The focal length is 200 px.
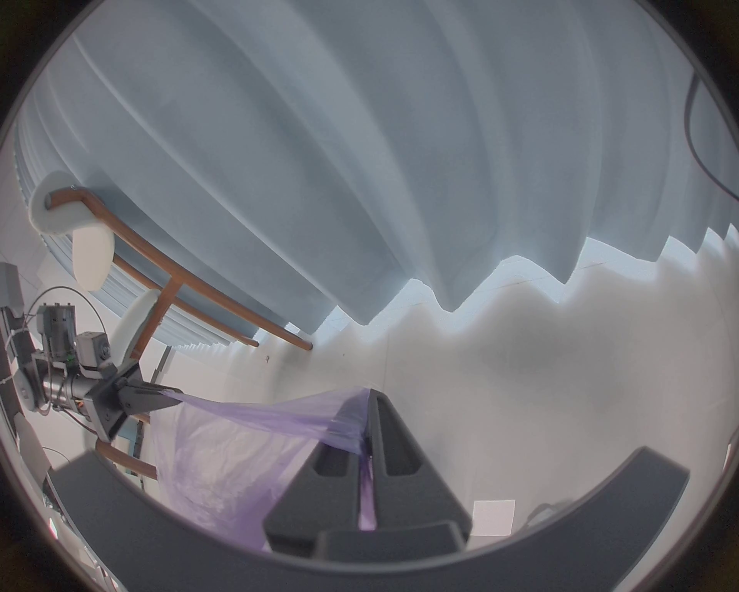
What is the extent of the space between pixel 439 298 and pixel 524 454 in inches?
11.53

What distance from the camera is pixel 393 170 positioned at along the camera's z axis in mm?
183

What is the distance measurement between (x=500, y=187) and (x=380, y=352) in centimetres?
38.1

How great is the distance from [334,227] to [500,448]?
0.430 metres

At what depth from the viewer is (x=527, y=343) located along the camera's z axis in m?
0.274

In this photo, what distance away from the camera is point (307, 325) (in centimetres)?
53.5

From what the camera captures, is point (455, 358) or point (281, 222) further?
point (455, 358)

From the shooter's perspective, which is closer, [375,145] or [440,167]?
[375,145]

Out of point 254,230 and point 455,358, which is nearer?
point 254,230

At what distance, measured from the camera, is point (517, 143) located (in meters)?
0.161

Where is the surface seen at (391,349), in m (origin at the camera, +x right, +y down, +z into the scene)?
(0.049, 0.114, 0.420)

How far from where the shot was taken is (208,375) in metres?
0.913

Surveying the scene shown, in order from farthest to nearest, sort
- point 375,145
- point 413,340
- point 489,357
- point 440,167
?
1. point 413,340
2. point 489,357
3. point 440,167
4. point 375,145

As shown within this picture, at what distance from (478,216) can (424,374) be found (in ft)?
0.931

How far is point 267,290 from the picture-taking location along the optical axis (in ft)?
1.404

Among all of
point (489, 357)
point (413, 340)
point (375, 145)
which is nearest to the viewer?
point (375, 145)

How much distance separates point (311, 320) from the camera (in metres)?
0.535

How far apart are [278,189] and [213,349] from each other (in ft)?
4.314

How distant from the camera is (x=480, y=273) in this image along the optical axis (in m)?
0.344

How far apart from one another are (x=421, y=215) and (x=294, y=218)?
18.2 cm

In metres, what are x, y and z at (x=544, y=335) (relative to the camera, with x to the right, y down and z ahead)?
(0.293, 0.066, 0.262)

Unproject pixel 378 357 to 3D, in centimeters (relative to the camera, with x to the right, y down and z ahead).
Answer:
(2.1, 13.4, 42.6)

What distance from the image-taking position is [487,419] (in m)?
0.249
